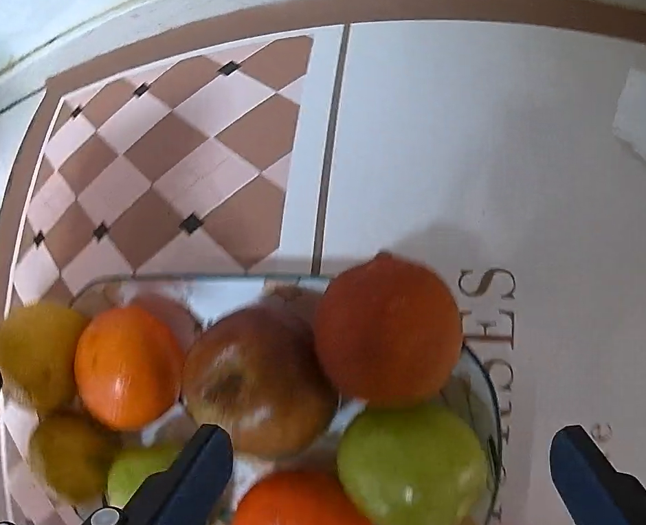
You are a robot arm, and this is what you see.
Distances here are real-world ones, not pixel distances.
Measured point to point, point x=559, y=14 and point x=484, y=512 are 308mm apart.
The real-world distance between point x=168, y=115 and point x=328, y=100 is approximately 122mm.
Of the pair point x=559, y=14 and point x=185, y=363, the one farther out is point x=559, y=14.
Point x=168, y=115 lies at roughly 284mm from the camera.
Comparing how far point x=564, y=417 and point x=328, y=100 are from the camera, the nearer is point x=564, y=417.
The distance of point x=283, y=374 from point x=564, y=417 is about 135mm.
